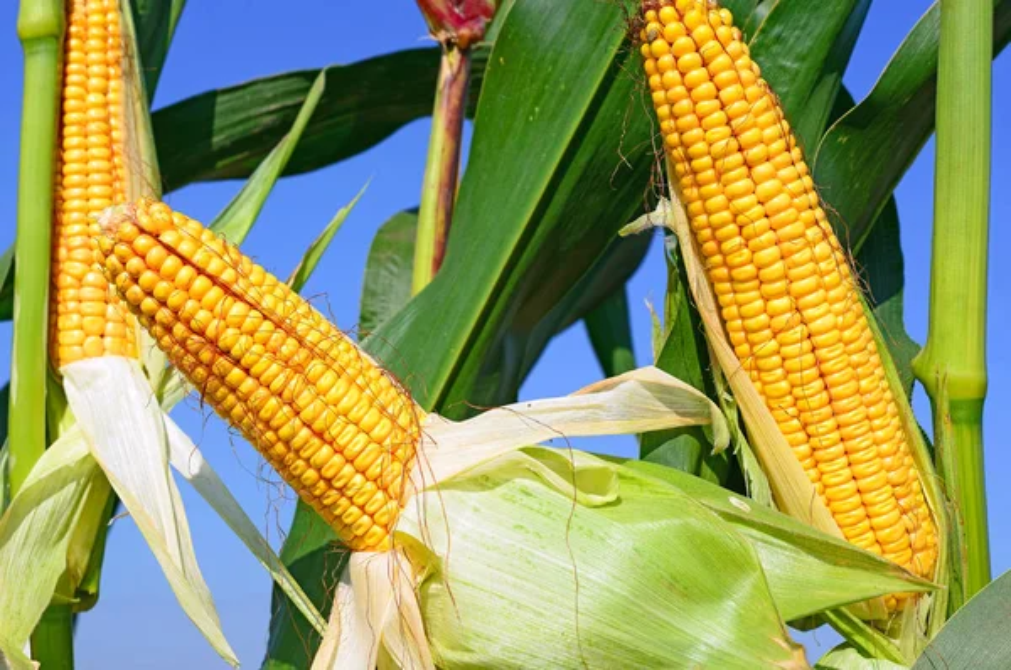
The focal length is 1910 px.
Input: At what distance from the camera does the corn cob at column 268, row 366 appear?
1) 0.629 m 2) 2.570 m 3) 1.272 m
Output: 1) 0.629 m
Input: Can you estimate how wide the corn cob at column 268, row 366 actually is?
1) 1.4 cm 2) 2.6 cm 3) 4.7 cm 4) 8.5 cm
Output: 3) 4.7 cm
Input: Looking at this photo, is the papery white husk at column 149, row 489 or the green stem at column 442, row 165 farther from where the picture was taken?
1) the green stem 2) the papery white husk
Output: 1) the green stem
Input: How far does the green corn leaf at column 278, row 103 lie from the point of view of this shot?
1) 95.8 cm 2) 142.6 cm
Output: 1) 95.8 cm
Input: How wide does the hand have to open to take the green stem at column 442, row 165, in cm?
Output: 1.5 cm.
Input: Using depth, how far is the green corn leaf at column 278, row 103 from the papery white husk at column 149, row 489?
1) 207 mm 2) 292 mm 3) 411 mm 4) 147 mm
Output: 2) 292 mm
